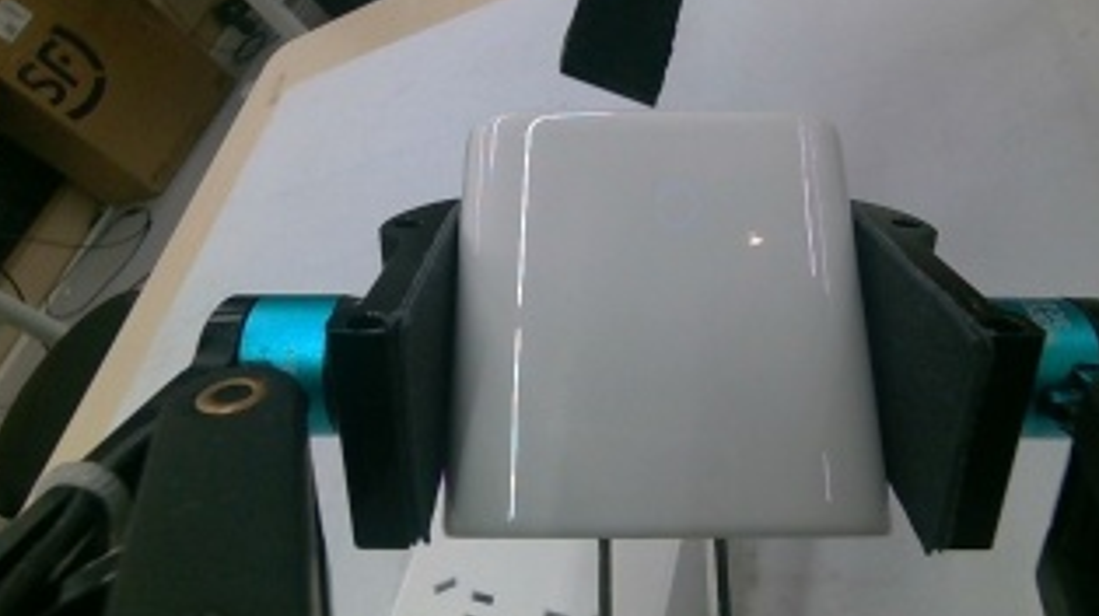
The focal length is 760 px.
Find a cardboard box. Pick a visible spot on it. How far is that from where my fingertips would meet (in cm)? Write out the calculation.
Where the fingertips would meet: pixel (646, 302), depth ≈ 11.4 cm
Cardboard box: pixel (110, 103), depth ≈ 229.2 cm
Forward = object depth - fingertip depth = 229.2 - 11.4 = 217.8 cm
Right of the fingertips ≈ -144.2 cm
Down from the fingertips ≈ -46.0 cm
Straight-line distance = sqrt(forward^2 + right^2 + down^2) = sqrt(217.8^2 + (-144.2)^2 + (-46.0)^2) = 265.2 cm
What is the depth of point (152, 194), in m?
2.381
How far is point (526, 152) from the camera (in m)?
0.084
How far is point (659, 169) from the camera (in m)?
0.082
